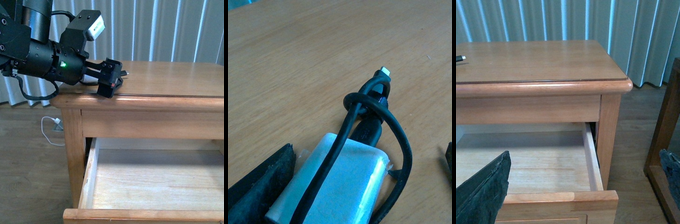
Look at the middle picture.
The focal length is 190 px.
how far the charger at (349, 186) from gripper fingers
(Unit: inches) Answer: Around 1.0 in
